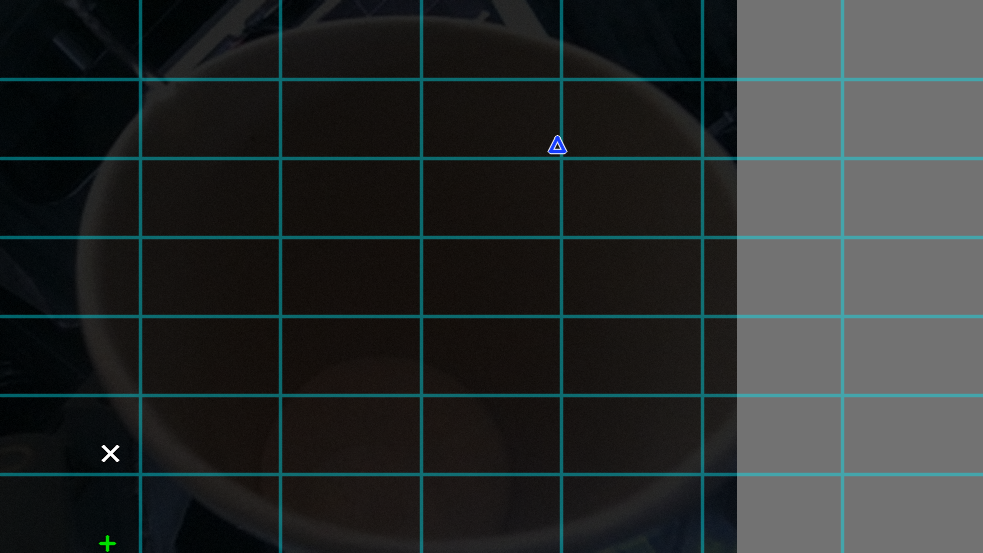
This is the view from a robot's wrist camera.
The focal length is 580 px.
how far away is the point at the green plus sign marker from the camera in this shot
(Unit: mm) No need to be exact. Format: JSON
{"answer_mm": 75}
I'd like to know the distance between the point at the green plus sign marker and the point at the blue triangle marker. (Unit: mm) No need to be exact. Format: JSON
{"answer_mm": 86}
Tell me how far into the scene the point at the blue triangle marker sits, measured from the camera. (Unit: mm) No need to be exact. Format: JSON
{"answer_mm": 90}
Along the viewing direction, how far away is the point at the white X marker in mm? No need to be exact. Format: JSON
{"answer_mm": 70}
